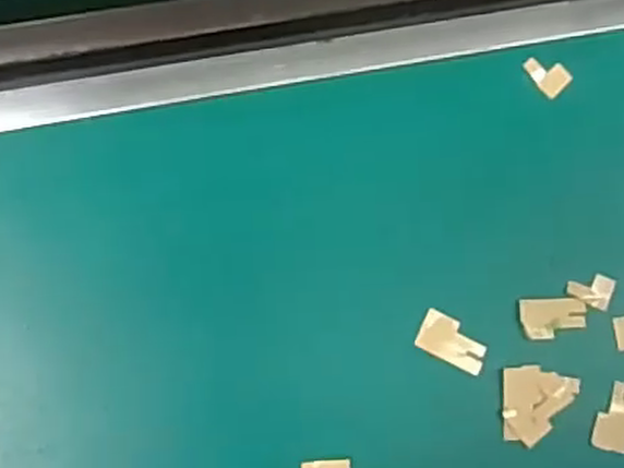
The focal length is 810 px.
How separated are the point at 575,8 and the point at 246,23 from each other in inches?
5.35

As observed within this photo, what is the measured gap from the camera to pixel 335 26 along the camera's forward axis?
32.0 centimetres

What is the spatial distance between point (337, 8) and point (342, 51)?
0.69 inches

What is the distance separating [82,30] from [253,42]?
6.6 cm

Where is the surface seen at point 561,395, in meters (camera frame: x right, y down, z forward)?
(0.096, 0.062, 0.312)

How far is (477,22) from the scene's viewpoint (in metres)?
0.33

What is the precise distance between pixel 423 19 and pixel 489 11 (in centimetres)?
2.7

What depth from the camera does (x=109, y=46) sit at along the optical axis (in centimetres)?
31.7

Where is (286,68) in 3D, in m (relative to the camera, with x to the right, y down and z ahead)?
(-0.010, -0.064, 0.315)

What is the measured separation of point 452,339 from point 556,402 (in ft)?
0.15

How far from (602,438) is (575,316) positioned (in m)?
0.05

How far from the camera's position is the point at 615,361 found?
1.050 feet

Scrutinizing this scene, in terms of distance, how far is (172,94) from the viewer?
0.31 metres

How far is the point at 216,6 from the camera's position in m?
0.32

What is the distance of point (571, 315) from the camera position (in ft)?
1.04

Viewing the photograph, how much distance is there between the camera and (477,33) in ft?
1.09

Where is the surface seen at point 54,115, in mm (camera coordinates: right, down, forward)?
(-98, -45, 309)
